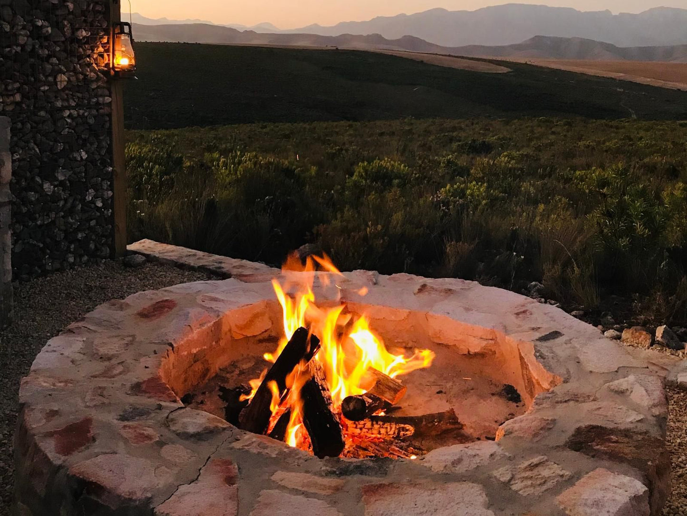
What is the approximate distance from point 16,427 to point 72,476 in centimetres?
62

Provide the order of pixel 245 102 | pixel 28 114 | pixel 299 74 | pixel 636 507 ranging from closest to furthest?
pixel 636 507 < pixel 28 114 < pixel 245 102 < pixel 299 74

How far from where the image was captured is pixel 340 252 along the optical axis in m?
6.36

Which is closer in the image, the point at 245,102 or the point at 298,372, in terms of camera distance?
the point at 298,372

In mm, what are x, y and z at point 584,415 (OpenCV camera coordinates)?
(951, 621, 2623)

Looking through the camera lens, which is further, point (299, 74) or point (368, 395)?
point (299, 74)

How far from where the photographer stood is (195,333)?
331 centimetres

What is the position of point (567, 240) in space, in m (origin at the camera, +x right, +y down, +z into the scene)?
(2.18, -0.17, 6.47)

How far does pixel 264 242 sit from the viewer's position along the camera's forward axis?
23.0ft

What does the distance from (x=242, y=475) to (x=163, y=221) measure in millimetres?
5373

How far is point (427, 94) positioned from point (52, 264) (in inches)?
1387

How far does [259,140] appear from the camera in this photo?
62.0ft

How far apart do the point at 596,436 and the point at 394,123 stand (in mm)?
23824

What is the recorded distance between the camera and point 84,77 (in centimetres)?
571

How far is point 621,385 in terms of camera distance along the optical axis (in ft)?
9.34

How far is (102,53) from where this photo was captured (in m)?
5.82

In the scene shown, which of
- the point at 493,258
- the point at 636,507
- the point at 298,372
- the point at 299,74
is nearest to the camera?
the point at 636,507

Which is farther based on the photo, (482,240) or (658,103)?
(658,103)

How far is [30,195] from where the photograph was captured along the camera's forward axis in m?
5.45

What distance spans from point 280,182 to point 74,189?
3447 millimetres

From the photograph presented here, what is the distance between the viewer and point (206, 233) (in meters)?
7.02

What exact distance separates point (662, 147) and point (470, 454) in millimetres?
14881

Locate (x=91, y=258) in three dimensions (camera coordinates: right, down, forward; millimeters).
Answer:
(-2306, 7, 6074)
